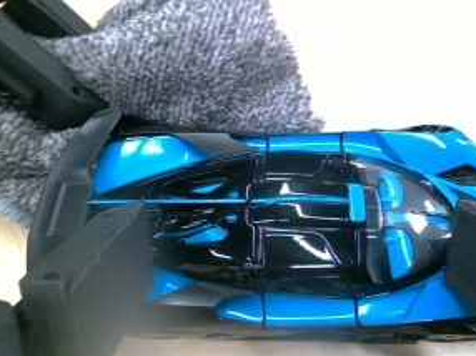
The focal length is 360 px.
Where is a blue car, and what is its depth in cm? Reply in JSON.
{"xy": [298, 220], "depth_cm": 9.6}
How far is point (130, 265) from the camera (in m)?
0.077
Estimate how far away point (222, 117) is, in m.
0.124
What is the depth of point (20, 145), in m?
0.118
